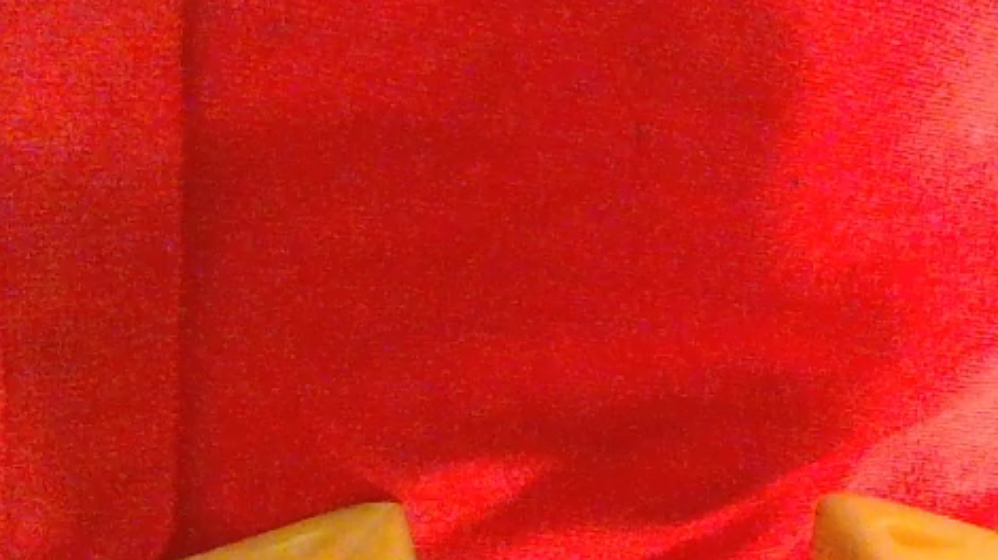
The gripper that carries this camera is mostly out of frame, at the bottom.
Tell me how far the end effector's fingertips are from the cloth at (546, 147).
It's 44 mm.
